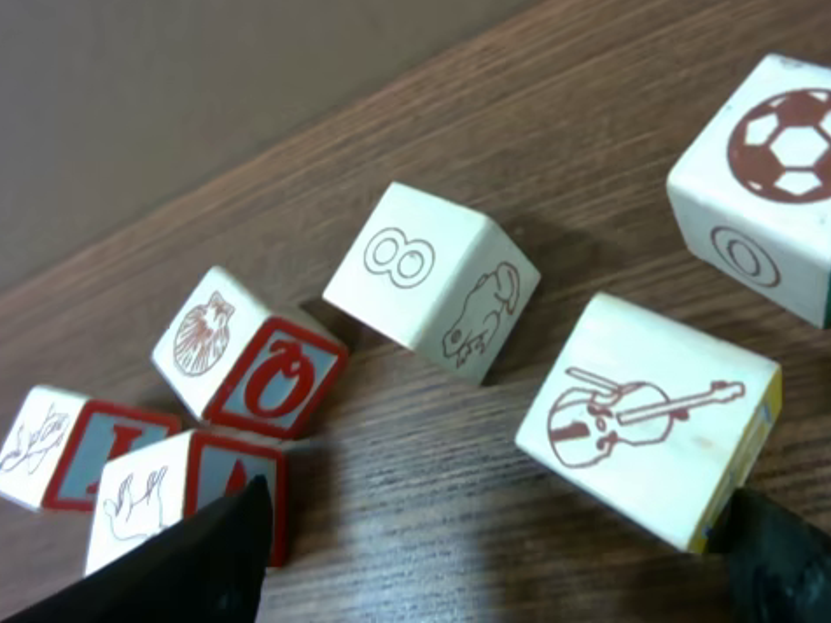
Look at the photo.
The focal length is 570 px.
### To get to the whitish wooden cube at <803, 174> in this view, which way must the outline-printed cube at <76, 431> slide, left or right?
right

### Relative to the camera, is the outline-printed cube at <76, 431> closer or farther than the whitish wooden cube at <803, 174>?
farther

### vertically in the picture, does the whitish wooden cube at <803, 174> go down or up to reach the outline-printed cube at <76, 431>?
down

